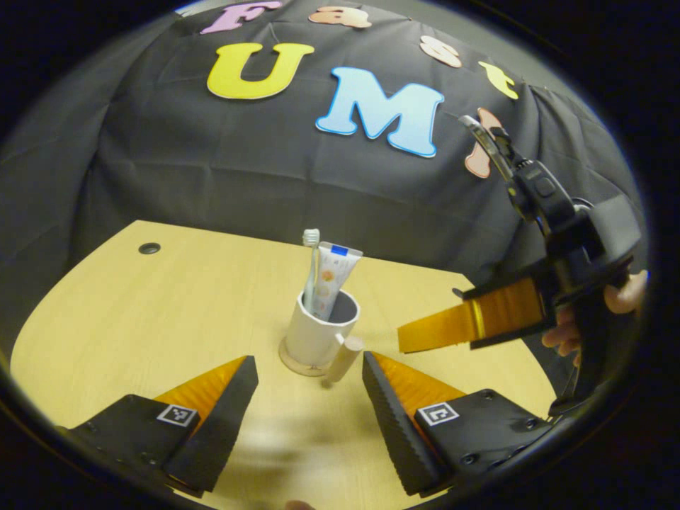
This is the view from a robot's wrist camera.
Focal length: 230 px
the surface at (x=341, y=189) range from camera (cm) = 74.7
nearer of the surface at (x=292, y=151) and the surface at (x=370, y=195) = surface at (x=292, y=151)
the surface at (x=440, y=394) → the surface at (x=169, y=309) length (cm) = 40.4
